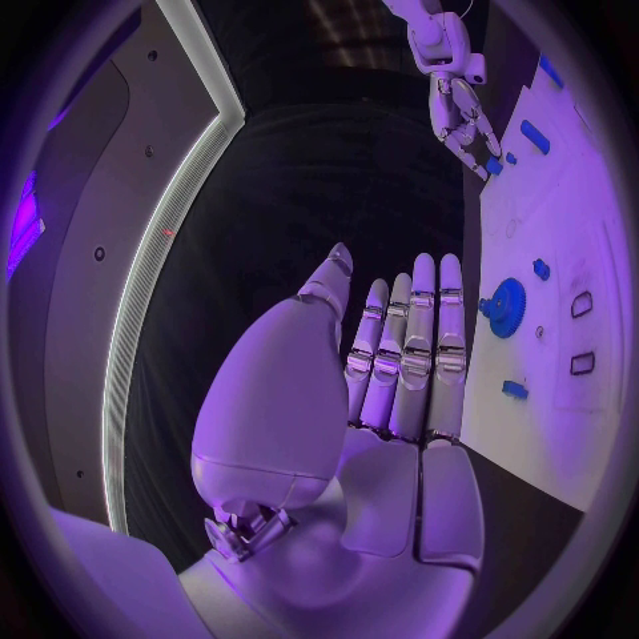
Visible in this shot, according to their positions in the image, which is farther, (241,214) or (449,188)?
(241,214)

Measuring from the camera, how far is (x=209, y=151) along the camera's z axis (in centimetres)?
96.3

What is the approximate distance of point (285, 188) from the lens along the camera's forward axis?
0.69 m

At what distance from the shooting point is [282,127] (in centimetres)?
86.4

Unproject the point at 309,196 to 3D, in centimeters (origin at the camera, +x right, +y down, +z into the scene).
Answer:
(-5.0, -38.1, 63.7)

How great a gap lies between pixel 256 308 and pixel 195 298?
0.35m

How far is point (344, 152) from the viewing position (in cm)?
65.7

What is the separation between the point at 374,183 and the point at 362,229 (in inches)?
7.28

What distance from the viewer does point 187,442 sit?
1.736 feet

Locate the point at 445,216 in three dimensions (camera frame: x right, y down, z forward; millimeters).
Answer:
(406, -275, 480)

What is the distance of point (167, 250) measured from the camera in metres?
0.85

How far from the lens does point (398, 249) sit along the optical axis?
0.50 meters

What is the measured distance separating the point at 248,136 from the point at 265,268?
1.03 meters

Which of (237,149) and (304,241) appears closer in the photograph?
(304,241)

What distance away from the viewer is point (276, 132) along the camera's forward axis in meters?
0.87

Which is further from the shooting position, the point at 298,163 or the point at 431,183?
the point at 298,163

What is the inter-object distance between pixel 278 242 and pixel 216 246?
0.34m
